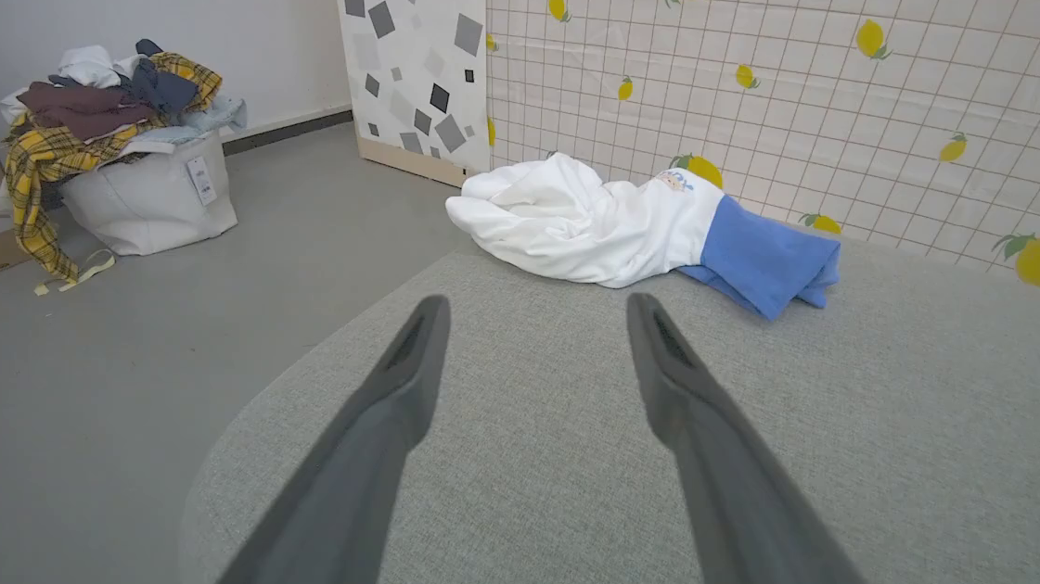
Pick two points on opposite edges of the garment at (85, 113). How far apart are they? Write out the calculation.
Real size ≈ 10.3 cm
Edge pixels: (83, 140), (87, 87)
Size in the image = sqrt((87 - 83)^2 + (140 - 87)^2) = 53 px
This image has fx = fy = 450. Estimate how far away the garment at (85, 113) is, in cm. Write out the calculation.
Depth = focal length * real size / size in the image = 450 * 10.3 / 53 = 87.5 cm
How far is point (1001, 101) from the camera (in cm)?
67.3
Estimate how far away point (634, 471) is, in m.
0.229
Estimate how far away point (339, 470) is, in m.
0.064
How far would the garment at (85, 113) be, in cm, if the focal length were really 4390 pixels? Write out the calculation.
Depth = focal length * real size / size in the image = 4390 * 10.3 / 53 = 853.2 cm
